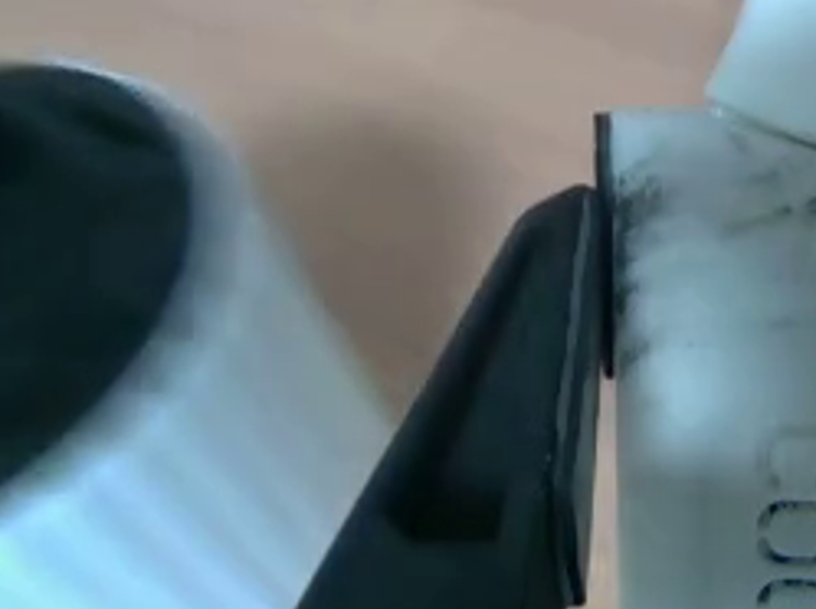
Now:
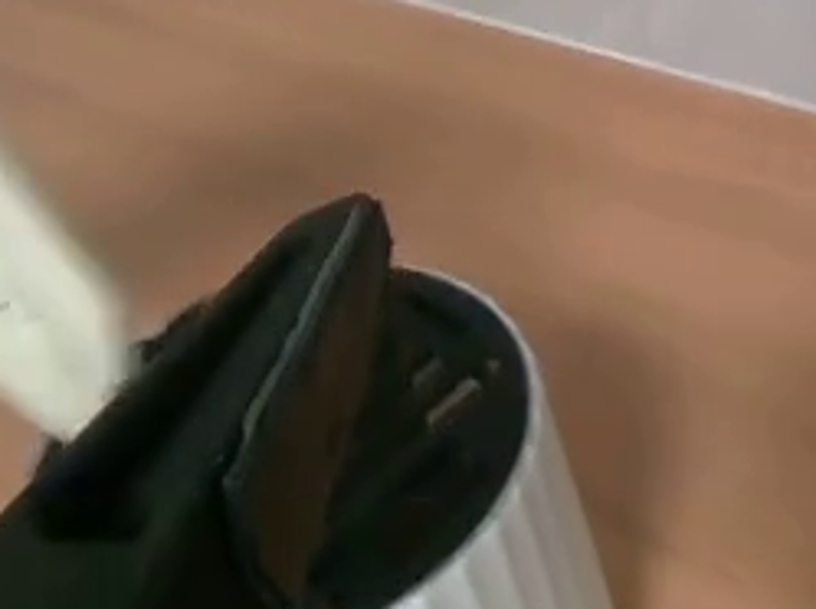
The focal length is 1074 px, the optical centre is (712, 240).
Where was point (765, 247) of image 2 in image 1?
[580, 39]
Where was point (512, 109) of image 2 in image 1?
out of view
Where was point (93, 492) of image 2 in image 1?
on the gripper
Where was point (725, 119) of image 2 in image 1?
out of view
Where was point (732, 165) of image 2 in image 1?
out of view
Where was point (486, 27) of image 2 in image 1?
out of view
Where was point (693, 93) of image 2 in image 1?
out of view
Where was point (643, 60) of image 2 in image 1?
out of view
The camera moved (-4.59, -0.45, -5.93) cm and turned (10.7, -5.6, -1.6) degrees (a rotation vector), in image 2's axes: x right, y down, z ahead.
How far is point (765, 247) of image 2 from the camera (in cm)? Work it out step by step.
Match in image 1: (580, 39)
Lens distortion: small
With the camera's turn undone = (580, 39) rotated by (-10.7, 5.6, 1.6) degrees = (690, 241)
Shift in x = 690 − 765 = -75 px
Pixels from centre = 690 − 712 = -22 px
Depth = (focal length × move right − pixels from centre × move ahead) ÷ shift = (1074 × (-4.59) − (-22) × (-5.93)) ÷ (-75) = (-4929.66 − 130.46) ÷ (-75) = -5060.12 ÷ (-75) = 67.5 cm
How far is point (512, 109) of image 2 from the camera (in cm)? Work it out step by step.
Match in image 1: out of view, so can't triangulate
Depth ≈ 81.1 cm
